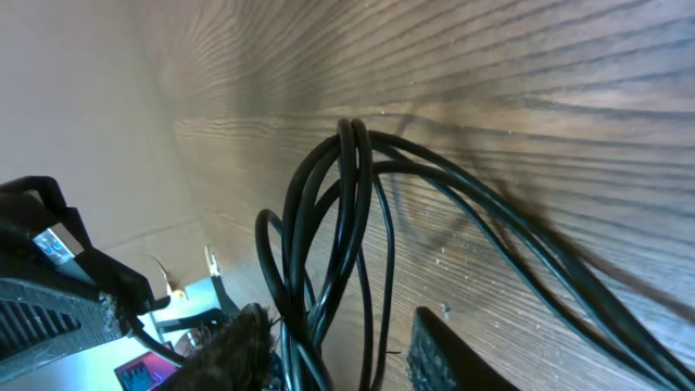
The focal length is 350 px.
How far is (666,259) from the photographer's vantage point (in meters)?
0.119

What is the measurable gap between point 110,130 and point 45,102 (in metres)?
0.105

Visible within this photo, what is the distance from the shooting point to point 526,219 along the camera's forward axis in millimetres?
156

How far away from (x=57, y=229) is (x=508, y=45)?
19.2 centimetres

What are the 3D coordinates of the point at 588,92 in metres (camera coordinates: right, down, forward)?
(0.085, -0.035, 0.122)

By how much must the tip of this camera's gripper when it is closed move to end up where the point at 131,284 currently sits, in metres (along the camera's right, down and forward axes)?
(-0.081, 0.000, 0.038)

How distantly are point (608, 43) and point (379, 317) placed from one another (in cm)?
24.0

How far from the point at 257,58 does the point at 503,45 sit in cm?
23.6

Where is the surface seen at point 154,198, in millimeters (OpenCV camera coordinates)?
(-410, 10, 758)

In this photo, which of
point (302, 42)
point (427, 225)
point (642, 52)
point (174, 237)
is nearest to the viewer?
point (642, 52)

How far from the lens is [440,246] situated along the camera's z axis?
20.6cm

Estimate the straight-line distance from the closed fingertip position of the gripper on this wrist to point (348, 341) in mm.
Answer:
289

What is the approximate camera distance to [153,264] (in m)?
0.789

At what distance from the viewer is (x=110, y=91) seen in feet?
2.218

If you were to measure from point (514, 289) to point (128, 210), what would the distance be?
2.544 ft

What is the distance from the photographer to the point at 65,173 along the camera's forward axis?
65.8cm

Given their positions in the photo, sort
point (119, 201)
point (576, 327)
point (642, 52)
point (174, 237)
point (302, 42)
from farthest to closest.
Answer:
point (174, 237) → point (119, 201) → point (302, 42) → point (576, 327) → point (642, 52)

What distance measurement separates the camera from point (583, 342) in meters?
0.153

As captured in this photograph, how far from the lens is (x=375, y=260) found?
0.268 m

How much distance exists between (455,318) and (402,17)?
0.571 ft

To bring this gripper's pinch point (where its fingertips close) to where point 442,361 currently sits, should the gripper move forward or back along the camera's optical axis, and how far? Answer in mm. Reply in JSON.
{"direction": "back", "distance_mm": 28}

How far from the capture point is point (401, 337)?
0.273m

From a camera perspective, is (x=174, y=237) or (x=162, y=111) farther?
(x=174, y=237)

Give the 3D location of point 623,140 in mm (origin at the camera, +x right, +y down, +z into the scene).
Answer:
(95, -18, 118)

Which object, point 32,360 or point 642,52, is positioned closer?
point 642,52

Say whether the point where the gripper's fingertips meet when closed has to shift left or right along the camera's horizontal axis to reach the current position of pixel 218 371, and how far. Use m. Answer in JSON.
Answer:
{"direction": "left", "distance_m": 0.021}

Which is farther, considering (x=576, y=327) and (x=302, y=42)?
(x=302, y=42)
